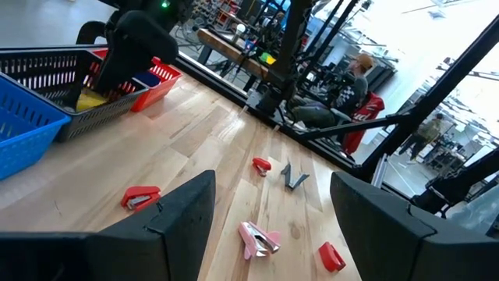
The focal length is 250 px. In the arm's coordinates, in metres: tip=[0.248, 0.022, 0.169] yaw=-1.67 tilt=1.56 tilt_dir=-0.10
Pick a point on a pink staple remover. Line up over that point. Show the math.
Pink staple remover: pixel (262, 246)
Going straight down, the gripper lands: below the image
Error right in the image ≈ 0.090 m
Error up in the image ≈ 0.154 m
Image right, in the arm's axes = (cos(yaw), sin(yaw)) = (cos(-1.67), sin(-1.67)) = (-0.099, -0.995)
Image up, in the arm's axes = (-sin(yaw), cos(yaw)) = (0.995, -0.099)
Move = error right * image right + error up * image up = 0.090 * (-0.099, -0.995) + 0.154 * (0.995, -0.099) = (0.144, -0.105) m
Goal = tip + move = (0.248, 0.022) + (0.144, -0.105) = (0.392, -0.083) m
Length of the move = sqrt(0.144^2 + (-0.105)^2) = 0.178 m
Lined up already (within 0.02 m)? 0.178 >= 0.02, so no
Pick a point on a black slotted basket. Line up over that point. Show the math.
Black slotted basket: pixel (52, 72)
Going straight down, the gripper lands: below the image
Error right in the image ≈ -0.254 m
Error up in the image ≈ 0.252 m
Image right, in the arm's axes = (cos(yaw), sin(yaw)) = (cos(-1.67), sin(-1.67)) = (-0.099, -0.995)
Image up, in the arm's axes = (-sin(yaw), cos(yaw)) = (0.995, -0.099)
Move = error right * image right + error up * image up = -0.254 * (-0.099, -0.995) + 0.252 * (0.995, -0.099) = (0.276, 0.228) m
Goal = tip + move = (0.248, 0.022) + (0.276, 0.228) = (0.524, 0.250) m
Length of the move = sqrt(0.276^2 + 0.228^2) = 0.358 m
Lined up already (within 0.02 m)? 0.358 >= 0.02, so no
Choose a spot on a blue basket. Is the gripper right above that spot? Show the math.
Blue basket: pixel (32, 121)
Going straight down, the gripper lands: below the image
Error right in the image ≈ -0.193 m
Error up in the image ≈ 0.147 m
Image right, in the arm's axes = (cos(yaw), sin(yaw)) = (cos(-1.67), sin(-1.67)) = (-0.099, -0.995)
Image up, in the arm's axes = (-sin(yaw), cos(yaw)) = (0.995, -0.099)
Move = error right * image right + error up * image up = -0.193 * (-0.099, -0.995) + 0.147 * (0.995, -0.099) = (0.165, 0.177) m
Goal = tip + move = (0.248, 0.022) + (0.165, 0.177) = (0.413, 0.199) m
Length of the move = sqrt(0.165^2 + 0.177^2) = 0.242 m
Lined up (within 0.02 m)? 0.242 >= 0.02, so no
